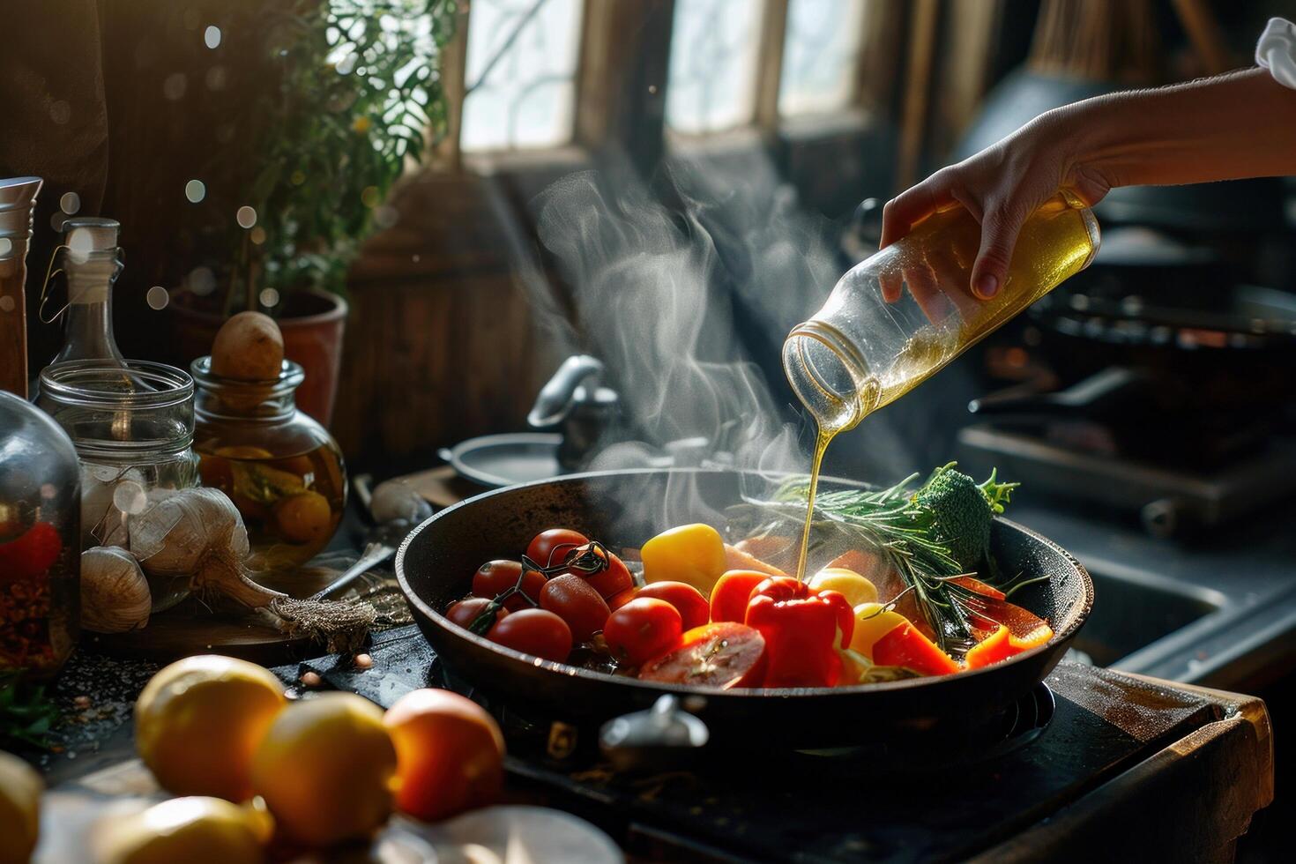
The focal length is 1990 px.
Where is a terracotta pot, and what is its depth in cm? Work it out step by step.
Position in the image: (300, 342)
Edge pixels: (173, 319), (341, 353)
Size in pixels = √((341 - 173)² + (353 - 319)²) = 171 px
True size ≈ 11.0 cm
Depth = focal length × true size / size in pixels = 1990 × 11.0 / 171 = 128.0 cm
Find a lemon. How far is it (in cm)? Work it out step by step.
Position in the image: (327, 770)
Edge pixels: (311, 845), (342, 693)
Size in pixels = √((342 - 311)² + (845 - 693)²) = 155 px
True size ≈ 6.1 cm
Depth = focal length × true size / size in pixels = 1990 × 6.1 / 155 = 78.3 cm
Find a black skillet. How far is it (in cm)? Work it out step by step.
Position in the image: (722, 712)
Edge pixels: (400, 568), (1048, 671)
Size in pixels = √((1048 - 400)² + (671 - 568)²) = 656 px
True size ≈ 30.3 cm
Depth = focal length × true size / size in pixels = 1990 × 30.3 / 656 = 91.9 cm
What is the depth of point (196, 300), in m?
1.267
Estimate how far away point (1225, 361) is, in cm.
154.3
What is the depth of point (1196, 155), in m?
1.050
